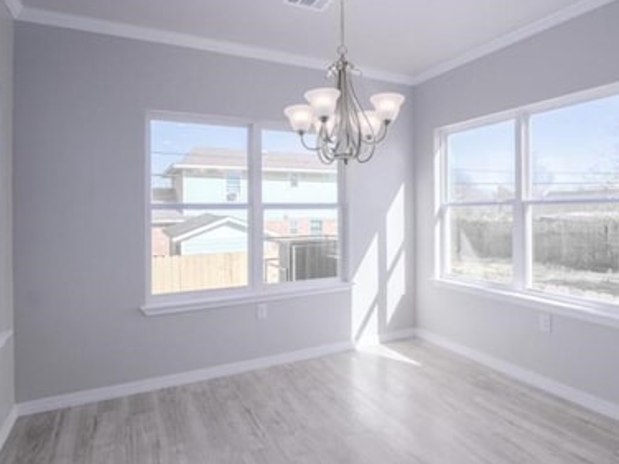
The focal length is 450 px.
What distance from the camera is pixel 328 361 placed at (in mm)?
4008

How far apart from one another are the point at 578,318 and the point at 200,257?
2.93 metres

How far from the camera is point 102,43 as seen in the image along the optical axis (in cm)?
333

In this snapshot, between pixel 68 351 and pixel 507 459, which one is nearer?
pixel 507 459

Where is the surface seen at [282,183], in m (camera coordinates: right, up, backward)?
(-0.25, 0.43, -4.11)

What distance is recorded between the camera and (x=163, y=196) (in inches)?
141

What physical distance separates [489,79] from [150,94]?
2.80m

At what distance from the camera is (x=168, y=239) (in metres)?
3.60

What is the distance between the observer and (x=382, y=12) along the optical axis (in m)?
3.27

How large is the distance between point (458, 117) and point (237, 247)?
2.36 m

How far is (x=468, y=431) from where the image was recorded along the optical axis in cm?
269

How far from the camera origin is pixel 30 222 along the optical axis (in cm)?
305

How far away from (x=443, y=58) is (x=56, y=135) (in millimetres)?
3321

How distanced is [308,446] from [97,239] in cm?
209

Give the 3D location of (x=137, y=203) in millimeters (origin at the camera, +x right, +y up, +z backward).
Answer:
(-1317, 210, -3422)

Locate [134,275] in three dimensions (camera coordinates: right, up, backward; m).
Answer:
(-1.35, -0.34, -3.40)

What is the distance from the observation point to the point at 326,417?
2902mm

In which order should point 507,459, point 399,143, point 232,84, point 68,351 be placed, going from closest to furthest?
point 507,459 → point 68,351 → point 232,84 → point 399,143

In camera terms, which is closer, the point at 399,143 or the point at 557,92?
the point at 557,92

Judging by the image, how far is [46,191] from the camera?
3.11m

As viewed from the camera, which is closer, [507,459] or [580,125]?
[507,459]

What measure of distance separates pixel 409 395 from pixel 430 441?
657 millimetres

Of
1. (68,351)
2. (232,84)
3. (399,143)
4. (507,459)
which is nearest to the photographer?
(507,459)
